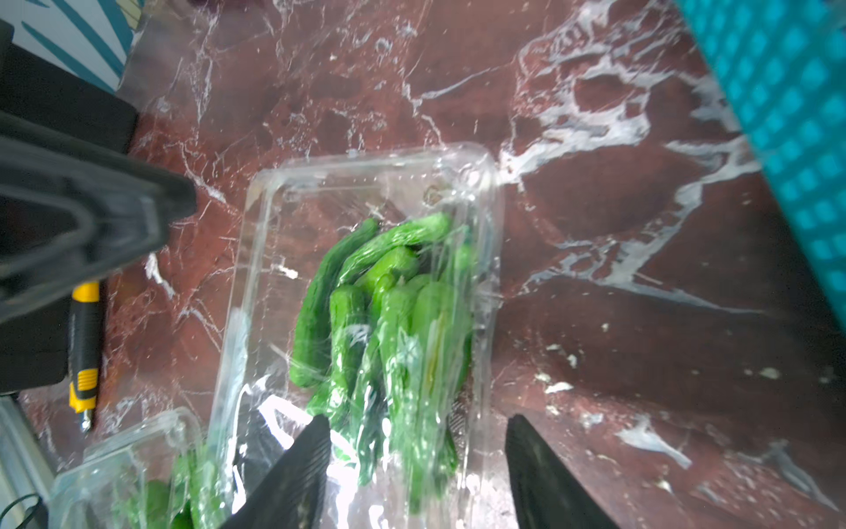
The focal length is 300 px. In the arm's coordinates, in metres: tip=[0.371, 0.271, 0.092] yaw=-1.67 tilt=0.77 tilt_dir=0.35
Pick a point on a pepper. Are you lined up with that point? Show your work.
Pepper: pixel (313, 309)
Where the gripper would land if lowered vertically: (470, 389)
Gap right in the picture ≈ -0.078 m
Gap up in the picture ≈ 0.039 m
Picture right, in the arm's axes = (cos(yaw), sin(yaw)) = (cos(-1.67), sin(-1.67)) = (-0.099, -0.995)
Picture up, in the arm's axes = (-sin(yaw), cos(yaw)) = (0.995, -0.099)
Move = gap right × picture right + gap up × picture up = -0.078 × (-0.099, -0.995) + 0.039 × (0.995, -0.099) = (0.047, 0.074) m
Target = tip + move = (0.371, 0.271) + (0.047, 0.074) = (0.418, 0.345) m
Length of the move = √(0.047² + 0.074²) = 0.088 m
Lined up (within 0.02 m)? 0.088 ≥ 0.02, so no
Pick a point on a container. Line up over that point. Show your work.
Container: pixel (313, 199)
Where the gripper would land if lowered vertically: (470, 389)
Gap right in the picture ≈ -0.120 m
Gap up in the picture ≈ 0.122 m
Picture right, in the arm's axes = (cos(yaw), sin(yaw)) = (cos(-1.67), sin(-1.67)) = (-0.099, -0.995)
Picture up, in the arm's axes = (-sin(yaw), cos(yaw)) = (0.995, -0.099)
Move = gap right × picture right + gap up × picture up = -0.120 × (-0.099, -0.995) + 0.122 × (0.995, -0.099) = (0.133, 0.107) m
Target = tip + move = (0.371, 0.271) + (0.133, 0.107) = (0.504, 0.378) m
Length of the move = √(0.133² + 0.107²) = 0.171 m
Lined up to begin with (within 0.02 m)? 0.171 ≥ 0.02, so no
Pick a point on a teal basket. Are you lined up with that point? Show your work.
Teal basket: pixel (762, 67)
Where the gripper would land if lowered vertically: (470, 389)
Gap right in the picture ≈ 0.115 m
Gap up in the picture ≈ 0.114 m
Picture right, in the arm's axes = (cos(yaw), sin(yaw)) = (cos(-1.67), sin(-1.67)) = (-0.099, -0.995)
Picture up, in the arm's axes = (-sin(yaw), cos(yaw)) = (0.995, -0.099)
Move = gap right × picture right + gap up × picture up = 0.115 × (-0.099, -0.995) + 0.114 × (0.995, -0.099) = (0.102, -0.126) m
Target = tip + move = (0.371, 0.271) + (0.102, -0.126) = (0.473, 0.145) m
Length of the move = √(0.102² + (-0.126)²) = 0.162 m
Lined up (within 0.02 m)? 0.162 ≥ 0.02, so no
